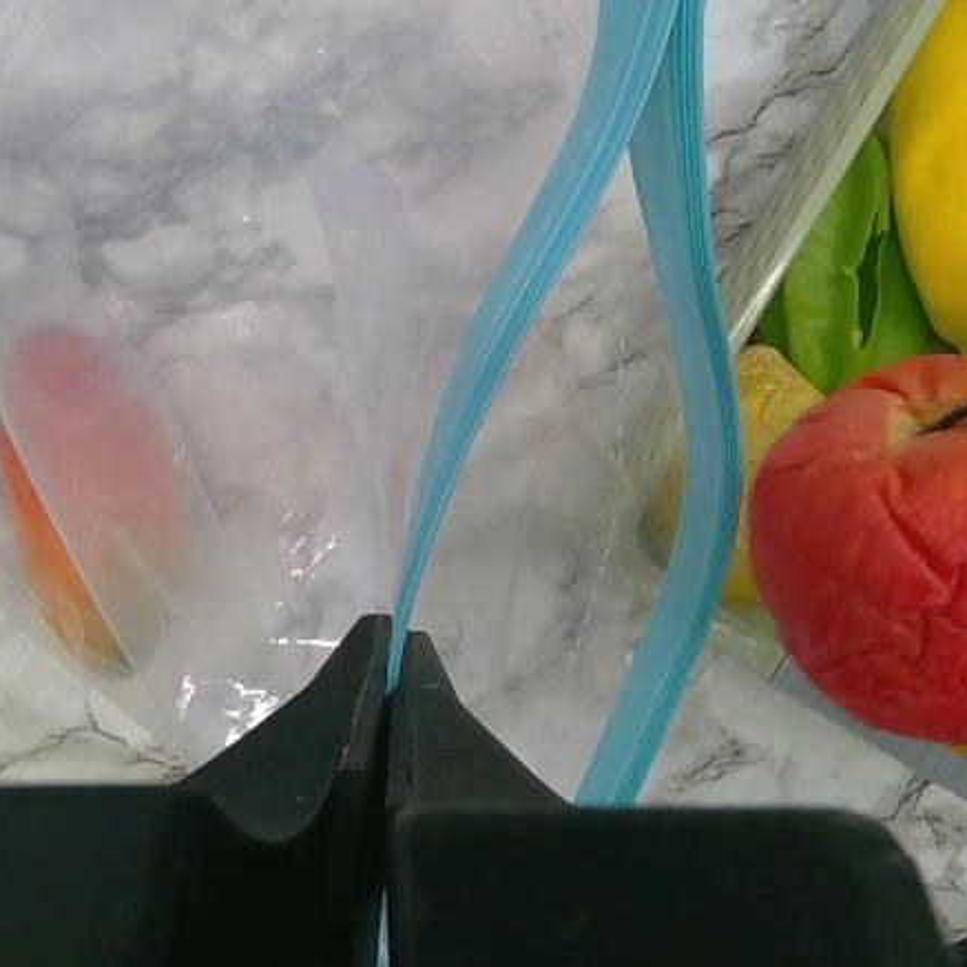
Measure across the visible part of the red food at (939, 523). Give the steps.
Physical size ≈ 6.9 cm
Edges: (939, 357), (939, 740)
Apparent size = 740 - 357 = 383 px
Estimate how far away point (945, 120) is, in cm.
27.1
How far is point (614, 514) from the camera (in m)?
0.337
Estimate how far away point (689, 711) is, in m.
0.345
